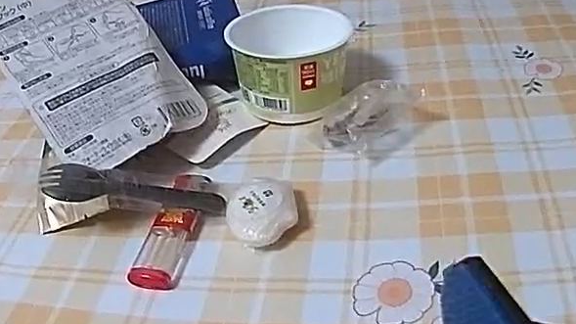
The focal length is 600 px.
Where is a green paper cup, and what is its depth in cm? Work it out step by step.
Position in the image: (288, 62)
Edge pixels: (234, 64), (345, 64)
Span in pixels = 345 - 234 = 111 px
Real span ~ 7.2 cm
Depth = focal length * real span / span in pixels = 600 * 7.2 / 111 = 38.9 cm
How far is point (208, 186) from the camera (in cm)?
35.4
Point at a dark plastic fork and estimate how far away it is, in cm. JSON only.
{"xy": [125, 184], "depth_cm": 33.6}
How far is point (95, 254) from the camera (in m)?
0.331
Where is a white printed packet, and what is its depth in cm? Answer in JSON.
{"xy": [86, 69], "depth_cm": 38.8}
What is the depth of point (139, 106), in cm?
37.4
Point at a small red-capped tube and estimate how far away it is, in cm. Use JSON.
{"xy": [166, 246], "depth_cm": 31.7}
